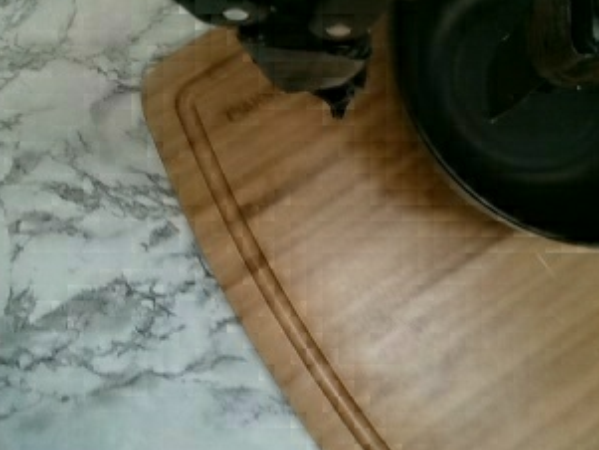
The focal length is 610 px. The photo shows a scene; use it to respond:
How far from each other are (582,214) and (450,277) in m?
0.06

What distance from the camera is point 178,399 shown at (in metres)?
0.30

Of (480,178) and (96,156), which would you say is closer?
(480,178)

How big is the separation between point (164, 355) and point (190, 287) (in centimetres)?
3.4

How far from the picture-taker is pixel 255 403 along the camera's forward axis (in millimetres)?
299

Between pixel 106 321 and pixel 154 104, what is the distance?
0.11 m

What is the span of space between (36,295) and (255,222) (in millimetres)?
112

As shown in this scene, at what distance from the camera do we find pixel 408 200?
292 mm

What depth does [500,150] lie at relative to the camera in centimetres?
29.0

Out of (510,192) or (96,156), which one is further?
(96,156)

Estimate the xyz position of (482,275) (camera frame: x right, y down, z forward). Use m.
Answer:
(0.087, 0.024, 0.292)

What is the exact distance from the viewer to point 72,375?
11.67 inches

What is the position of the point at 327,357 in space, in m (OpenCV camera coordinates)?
(0.013, 0.061, 0.285)

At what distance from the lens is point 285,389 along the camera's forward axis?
0.28m

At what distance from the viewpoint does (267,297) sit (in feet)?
0.94

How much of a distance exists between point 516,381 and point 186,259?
0.17 meters

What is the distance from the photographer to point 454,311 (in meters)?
0.29

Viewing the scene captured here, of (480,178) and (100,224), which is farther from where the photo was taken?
(100,224)

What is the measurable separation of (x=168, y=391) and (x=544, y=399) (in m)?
0.18

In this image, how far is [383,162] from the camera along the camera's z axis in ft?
0.96

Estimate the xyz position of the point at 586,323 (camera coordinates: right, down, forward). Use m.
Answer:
(0.137, 0.047, 0.293)
